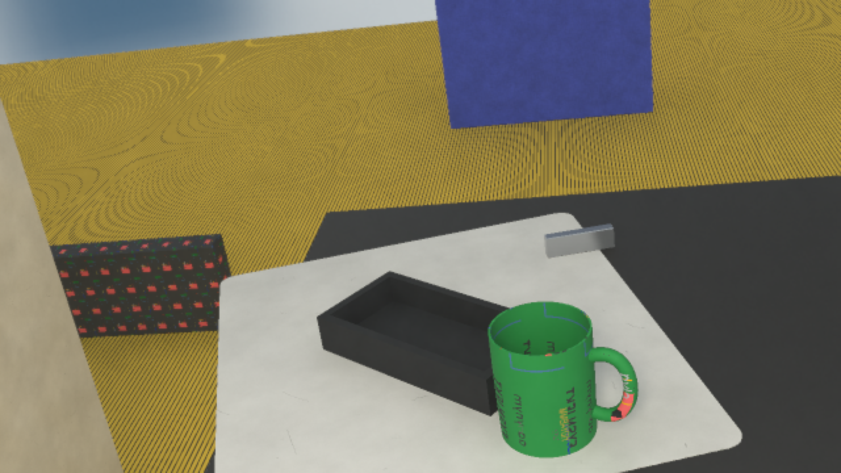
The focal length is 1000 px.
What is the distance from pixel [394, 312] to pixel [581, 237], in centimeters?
20
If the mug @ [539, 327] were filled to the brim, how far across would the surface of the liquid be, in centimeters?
7
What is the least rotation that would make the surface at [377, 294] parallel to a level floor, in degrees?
89
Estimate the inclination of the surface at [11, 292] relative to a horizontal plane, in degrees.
90
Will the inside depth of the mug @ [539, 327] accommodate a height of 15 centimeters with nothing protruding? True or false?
False
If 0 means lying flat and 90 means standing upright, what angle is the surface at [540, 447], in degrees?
88
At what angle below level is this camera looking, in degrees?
26
